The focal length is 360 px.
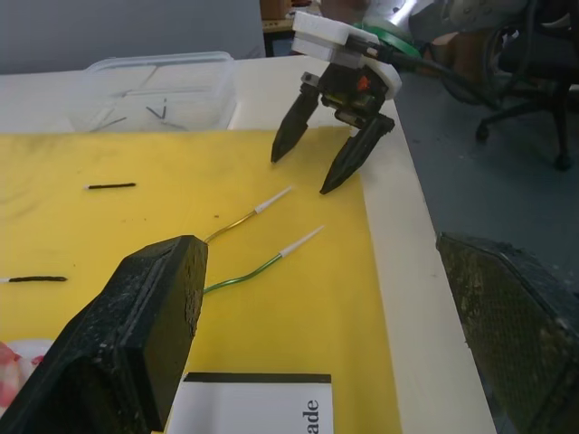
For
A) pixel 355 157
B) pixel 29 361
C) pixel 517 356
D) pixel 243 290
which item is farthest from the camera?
pixel 355 157

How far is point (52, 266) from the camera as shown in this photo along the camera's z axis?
0.903ft

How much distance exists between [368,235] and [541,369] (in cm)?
22.0

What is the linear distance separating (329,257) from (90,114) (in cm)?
40.0

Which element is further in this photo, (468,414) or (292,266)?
(292,266)

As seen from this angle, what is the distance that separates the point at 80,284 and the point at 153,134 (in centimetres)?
21.1

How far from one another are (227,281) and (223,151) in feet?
0.566

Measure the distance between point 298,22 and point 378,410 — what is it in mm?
249

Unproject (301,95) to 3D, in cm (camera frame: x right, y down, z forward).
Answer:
(0.6, -11.5, 34.1)

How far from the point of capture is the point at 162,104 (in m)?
0.480

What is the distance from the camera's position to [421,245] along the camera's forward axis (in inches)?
11.23

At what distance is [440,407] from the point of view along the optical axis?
0.200m

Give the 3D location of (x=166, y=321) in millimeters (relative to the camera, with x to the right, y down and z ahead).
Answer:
(-24, 20, 66)

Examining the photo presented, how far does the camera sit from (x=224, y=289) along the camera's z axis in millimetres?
248

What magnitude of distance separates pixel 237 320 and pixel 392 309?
0.105m

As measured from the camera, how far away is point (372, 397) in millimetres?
194

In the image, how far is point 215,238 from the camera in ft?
0.936

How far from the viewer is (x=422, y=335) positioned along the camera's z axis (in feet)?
0.758

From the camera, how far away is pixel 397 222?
0.998ft

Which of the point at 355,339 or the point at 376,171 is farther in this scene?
the point at 376,171

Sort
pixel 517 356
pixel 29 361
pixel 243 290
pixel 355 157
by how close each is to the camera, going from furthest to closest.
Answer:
1. pixel 355 157
2. pixel 243 290
3. pixel 29 361
4. pixel 517 356

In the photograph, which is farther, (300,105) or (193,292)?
(300,105)

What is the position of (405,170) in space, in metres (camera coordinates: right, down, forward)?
(0.108, -0.045, 0.352)
